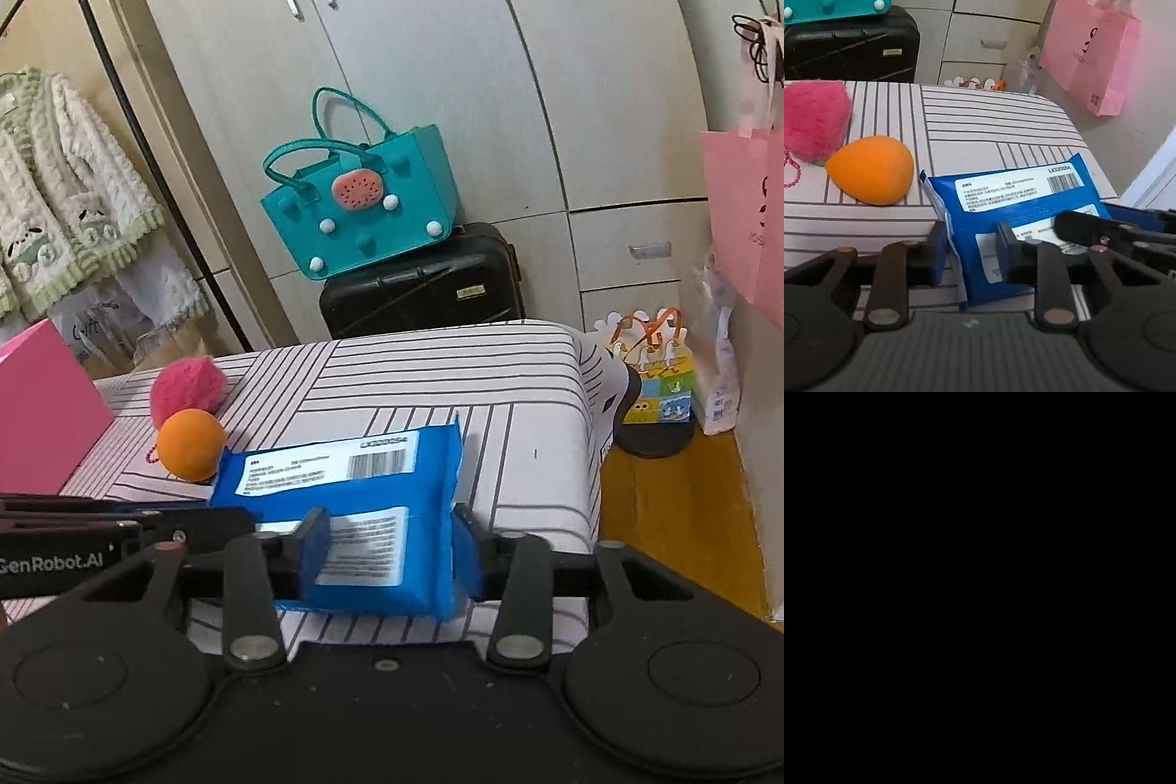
d(the pink paper bag @ [1091, 54], the black suitcase @ [851, 46]):
599 millimetres
camera-nearest of the pink paper bag @ [1091, 54] and the orange egg-shaped sponge @ [871, 170]:
The orange egg-shaped sponge
distance from camera to the pink fluffy ball @ [811, 122]:
161 millimetres
sensor-to-black suitcase @ [851, 46] distance:
589 millimetres
viewer distance to the surface at [1175, 122]:
547 millimetres
distance from camera to the surface at [1107, 114]:
689 millimetres
depth to the surface at [1115, 230]:
134 millimetres
